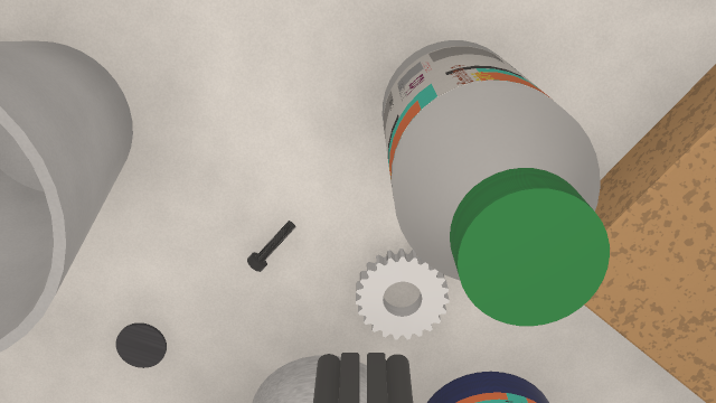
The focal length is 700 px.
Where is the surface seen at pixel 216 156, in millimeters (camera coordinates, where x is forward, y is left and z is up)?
(266, 54, 17)

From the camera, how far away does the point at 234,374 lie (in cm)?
30.0

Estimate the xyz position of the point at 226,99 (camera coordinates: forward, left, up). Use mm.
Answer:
(258, 48, 38)

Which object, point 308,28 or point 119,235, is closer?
point 308,28

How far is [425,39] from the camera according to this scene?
0.822 feet

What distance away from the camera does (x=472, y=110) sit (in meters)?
0.164

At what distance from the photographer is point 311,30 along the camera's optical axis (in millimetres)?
250

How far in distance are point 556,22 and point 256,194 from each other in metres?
0.127

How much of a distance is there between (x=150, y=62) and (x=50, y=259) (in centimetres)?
8.0

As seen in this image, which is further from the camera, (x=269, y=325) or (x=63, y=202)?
(x=269, y=325)

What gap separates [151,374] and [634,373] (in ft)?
0.676

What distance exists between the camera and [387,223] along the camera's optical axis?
27.5 centimetres

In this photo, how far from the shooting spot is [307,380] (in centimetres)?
28.1

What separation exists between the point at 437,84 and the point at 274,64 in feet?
0.272

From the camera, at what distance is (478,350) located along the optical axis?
29.6 cm

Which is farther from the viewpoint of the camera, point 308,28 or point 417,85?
point 308,28

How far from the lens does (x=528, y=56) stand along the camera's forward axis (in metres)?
0.253
